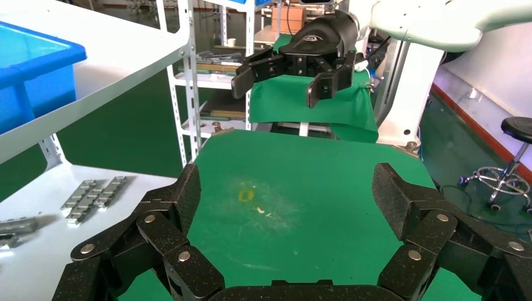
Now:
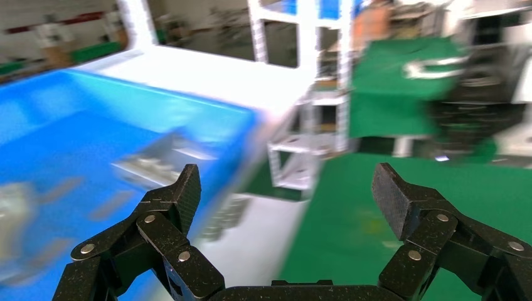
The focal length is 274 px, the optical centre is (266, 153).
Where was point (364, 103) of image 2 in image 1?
[265, 90]
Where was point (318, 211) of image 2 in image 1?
hidden
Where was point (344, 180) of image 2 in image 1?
[227, 154]
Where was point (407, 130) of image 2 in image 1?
[306, 117]
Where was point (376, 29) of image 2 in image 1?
[288, 25]
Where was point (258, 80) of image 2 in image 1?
[127, 42]
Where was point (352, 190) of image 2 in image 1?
[233, 163]
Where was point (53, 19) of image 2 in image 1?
out of view
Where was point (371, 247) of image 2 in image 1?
[240, 212]
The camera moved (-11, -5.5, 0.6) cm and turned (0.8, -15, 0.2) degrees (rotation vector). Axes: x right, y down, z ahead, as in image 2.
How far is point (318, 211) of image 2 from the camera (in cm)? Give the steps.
Same point in image 1: hidden, so can't triangulate
Depth by eye ≈ 59.9 cm
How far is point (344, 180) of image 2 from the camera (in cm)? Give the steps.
Same point in image 1: (227, 154)
Lens distortion: small
With the camera's turn undone = (227, 154) rotated by (-0.8, 15, -0.2) degrees = (299, 158)
Disparity in x = 299 − 344 = -45 px
Pixels from centre = 299 − 266 = 33 px
Depth = (focal length × move right − pixels from centre × move ahead) ÷ disparity = (274 × (-11) − 33 × 0.6) ÷ (-45) = (-3014 − 19.8) ÷ (-45) = -3033.8 ÷ (-45) = 67.4 cm
